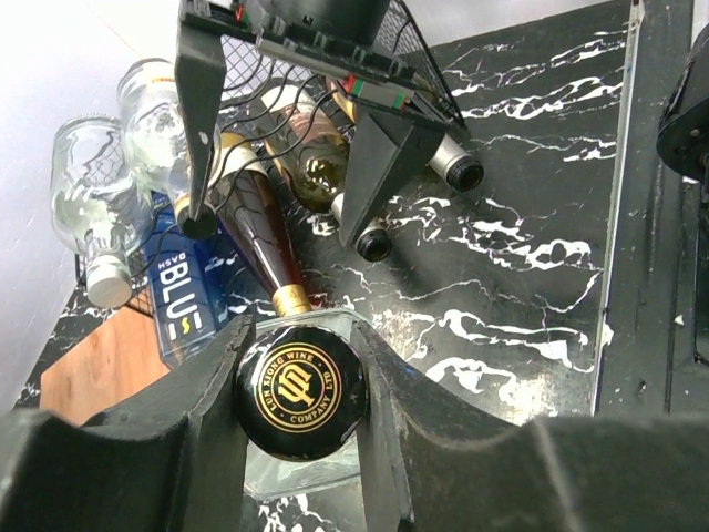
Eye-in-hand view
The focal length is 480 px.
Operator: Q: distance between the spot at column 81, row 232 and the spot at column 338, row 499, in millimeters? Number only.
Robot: 313
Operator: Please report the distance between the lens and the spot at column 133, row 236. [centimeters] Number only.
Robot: 42.7
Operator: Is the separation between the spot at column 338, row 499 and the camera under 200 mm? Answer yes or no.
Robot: no
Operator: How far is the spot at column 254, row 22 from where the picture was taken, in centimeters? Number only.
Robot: 22.4
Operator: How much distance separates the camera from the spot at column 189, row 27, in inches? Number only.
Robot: 8.9
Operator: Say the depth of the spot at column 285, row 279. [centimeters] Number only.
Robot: 43.1
